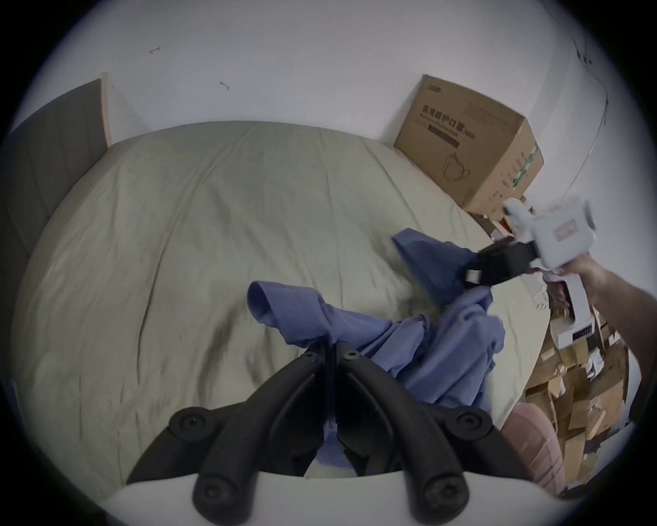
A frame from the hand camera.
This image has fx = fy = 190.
* **the spot at pixel (213, 134) depth (from camera):** 48.9 cm
* **the spot at pixel (207, 373) observed depth:** 15.1 cm
* **the spot at pixel (177, 342)/the spot at pixel (342, 97) farther from lens:** the spot at pixel (342, 97)
